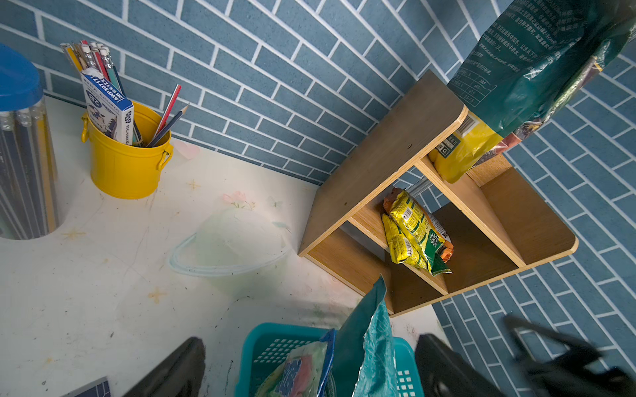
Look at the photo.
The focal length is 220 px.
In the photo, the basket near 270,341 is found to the left of the gripper.
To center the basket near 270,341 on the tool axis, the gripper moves 56 mm left and 200 mm down.
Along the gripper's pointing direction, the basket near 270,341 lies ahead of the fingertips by 137 mm.
